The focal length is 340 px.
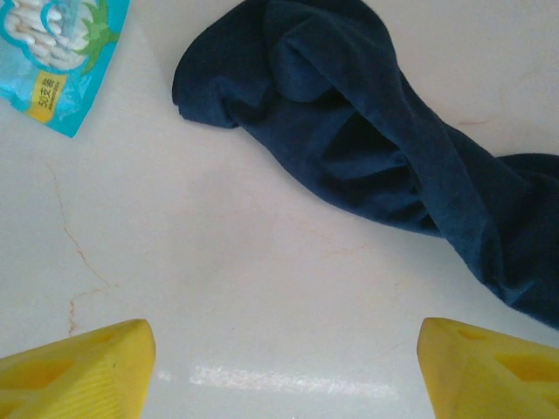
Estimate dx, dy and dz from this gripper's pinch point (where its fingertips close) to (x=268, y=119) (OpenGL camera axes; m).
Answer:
(-0.009, 0.091, -0.122)

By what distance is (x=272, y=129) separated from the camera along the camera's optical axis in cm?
21.7

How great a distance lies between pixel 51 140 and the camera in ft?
0.709

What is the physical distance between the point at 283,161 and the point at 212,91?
64 mm

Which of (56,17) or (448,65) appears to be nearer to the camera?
(56,17)

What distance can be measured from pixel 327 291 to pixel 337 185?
0.266 feet

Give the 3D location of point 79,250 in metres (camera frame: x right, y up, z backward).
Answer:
(-0.131, -0.027, -0.223)

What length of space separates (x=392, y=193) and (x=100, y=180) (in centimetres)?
19.7

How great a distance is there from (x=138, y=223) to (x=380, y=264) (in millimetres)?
179

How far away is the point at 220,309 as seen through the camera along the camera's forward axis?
0.799ft

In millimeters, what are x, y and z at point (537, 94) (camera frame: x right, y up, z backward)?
(215, 95, -283)

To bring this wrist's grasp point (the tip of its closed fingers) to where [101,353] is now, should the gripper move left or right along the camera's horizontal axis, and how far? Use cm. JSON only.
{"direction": "left", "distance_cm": 3.9}

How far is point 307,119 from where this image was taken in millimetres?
219

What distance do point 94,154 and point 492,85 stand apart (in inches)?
11.94

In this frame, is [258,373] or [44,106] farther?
[258,373]

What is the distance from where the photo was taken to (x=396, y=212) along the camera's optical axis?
0.247 metres

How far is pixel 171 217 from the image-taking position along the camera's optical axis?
0.233 meters

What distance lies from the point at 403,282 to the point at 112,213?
0.219 m

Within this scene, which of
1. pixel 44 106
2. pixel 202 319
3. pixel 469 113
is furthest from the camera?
pixel 469 113

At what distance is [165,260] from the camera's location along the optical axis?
23.4 centimetres

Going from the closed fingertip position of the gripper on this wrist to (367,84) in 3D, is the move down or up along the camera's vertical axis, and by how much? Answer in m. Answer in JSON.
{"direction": "up", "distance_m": 0.102}

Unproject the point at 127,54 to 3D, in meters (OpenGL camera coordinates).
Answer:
(-0.099, 0.100, -0.221)

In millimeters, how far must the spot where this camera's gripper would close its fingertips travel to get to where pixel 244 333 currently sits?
166

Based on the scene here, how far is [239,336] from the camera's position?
0.247 meters

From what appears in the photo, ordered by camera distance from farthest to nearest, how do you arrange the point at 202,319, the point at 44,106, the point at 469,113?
the point at 469,113
the point at 202,319
the point at 44,106

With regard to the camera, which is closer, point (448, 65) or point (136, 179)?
point (136, 179)

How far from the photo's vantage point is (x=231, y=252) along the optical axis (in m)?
0.242
